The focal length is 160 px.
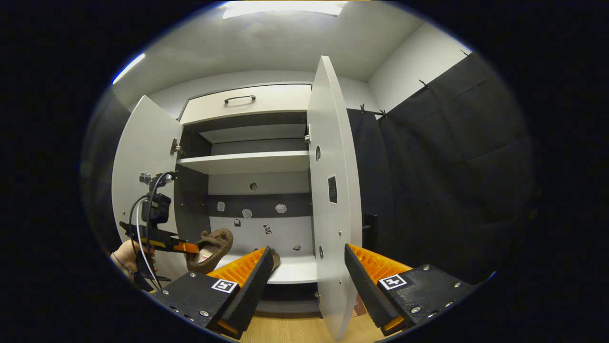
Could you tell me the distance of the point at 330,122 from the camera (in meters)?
0.208

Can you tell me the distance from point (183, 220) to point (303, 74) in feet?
8.421

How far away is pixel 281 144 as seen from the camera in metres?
0.732

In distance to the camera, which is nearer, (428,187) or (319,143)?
(319,143)

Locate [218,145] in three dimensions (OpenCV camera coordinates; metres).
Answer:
(-0.445, -0.172, 0.674)

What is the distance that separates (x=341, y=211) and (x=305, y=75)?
99.42 inches

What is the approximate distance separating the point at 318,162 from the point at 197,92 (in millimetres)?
2559

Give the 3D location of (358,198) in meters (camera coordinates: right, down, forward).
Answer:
(0.057, 0.028, 0.156)

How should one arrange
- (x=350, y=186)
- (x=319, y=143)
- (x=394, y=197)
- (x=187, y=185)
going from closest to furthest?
(x=350, y=186) < (x=319, y=143) < (x=187, y=185) < (x=394, y=197)

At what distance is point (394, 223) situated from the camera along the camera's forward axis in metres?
0.866

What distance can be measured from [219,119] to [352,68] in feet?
8.188

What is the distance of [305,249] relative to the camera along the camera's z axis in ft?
2.149

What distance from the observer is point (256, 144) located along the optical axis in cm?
70.9

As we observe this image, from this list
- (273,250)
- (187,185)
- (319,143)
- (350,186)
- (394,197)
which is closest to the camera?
(350,186)

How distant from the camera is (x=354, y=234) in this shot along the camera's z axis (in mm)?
147

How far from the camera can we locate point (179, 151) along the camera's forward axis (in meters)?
0.406

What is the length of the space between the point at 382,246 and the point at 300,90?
1.080m

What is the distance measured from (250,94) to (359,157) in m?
0.752

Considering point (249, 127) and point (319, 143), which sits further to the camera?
point (249, 127)

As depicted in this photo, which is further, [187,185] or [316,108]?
[187,185]

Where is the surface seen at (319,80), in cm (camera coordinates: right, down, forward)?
(2.8, -21.5, 24.9)

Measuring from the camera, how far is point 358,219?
0.495 feet

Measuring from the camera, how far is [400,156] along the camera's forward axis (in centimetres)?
92.5
